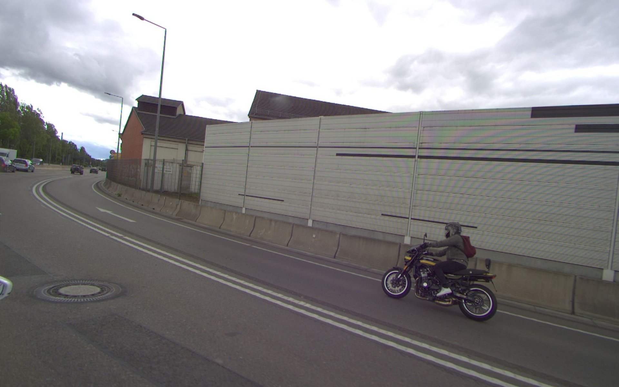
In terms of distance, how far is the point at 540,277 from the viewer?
7.54 meters

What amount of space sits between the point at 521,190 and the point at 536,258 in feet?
6.04

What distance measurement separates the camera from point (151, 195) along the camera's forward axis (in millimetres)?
19674

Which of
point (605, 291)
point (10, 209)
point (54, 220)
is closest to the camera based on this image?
point (605, 291)

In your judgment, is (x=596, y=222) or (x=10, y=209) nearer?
(x=596, y=222)

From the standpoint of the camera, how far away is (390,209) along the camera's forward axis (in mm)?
10927

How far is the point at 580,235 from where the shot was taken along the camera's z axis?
828cm

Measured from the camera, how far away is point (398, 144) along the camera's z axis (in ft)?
35.5

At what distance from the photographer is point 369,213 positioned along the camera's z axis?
11.4 m

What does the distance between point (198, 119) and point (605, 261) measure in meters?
36.6

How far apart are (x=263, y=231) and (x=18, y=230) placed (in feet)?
23.2

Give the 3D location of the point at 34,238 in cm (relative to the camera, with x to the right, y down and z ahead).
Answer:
(-611, 77, 704)

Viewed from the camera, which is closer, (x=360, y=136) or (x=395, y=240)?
(x=395, y=240)

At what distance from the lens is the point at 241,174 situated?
50.8 ft

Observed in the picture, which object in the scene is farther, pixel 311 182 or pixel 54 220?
pixel 311 182

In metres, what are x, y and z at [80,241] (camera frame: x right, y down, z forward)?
(-5.30, 0.87, 7.30)

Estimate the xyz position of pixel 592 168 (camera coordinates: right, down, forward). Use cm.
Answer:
(724, -83, 818)

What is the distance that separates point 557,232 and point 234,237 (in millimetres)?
10124

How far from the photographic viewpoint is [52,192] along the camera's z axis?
66.1 ft

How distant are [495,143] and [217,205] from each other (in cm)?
1294

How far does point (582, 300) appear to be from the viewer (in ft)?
23.3

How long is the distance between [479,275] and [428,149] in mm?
5525

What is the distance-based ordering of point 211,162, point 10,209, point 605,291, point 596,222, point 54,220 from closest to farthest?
point 605,291, point 596,222, point 54,220, point 10,209, point 211,162
